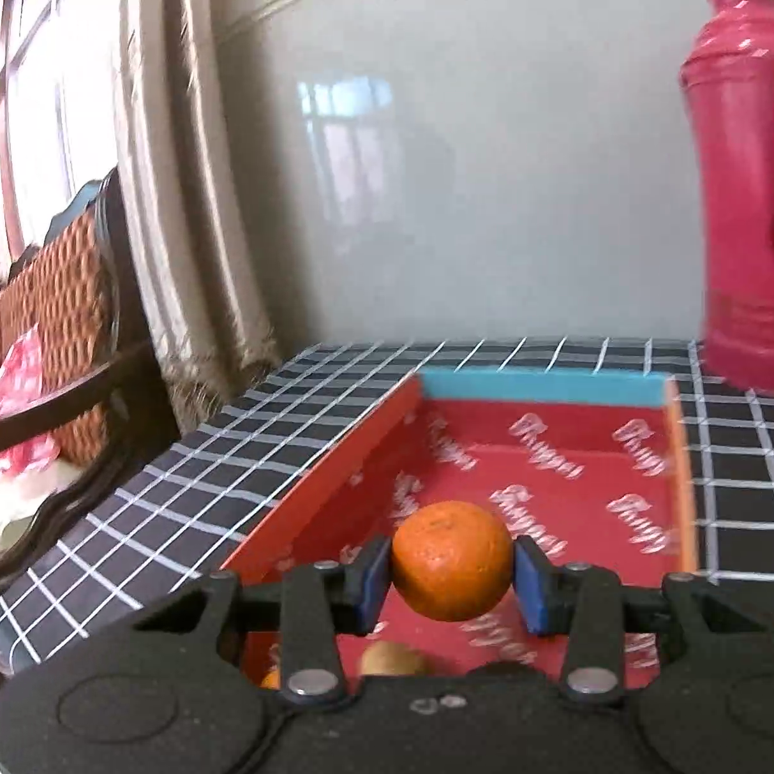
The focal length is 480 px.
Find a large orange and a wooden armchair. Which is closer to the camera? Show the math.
Large orange: at (450, 551), depth: about 12.8 cm
Wooden armchair: at (63, 283), depth: about 64.1 cm
Comparison: 12.8 < 64.1
Closer: large orange
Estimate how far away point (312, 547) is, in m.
0.21
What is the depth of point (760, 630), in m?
0.07
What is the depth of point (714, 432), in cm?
30.0
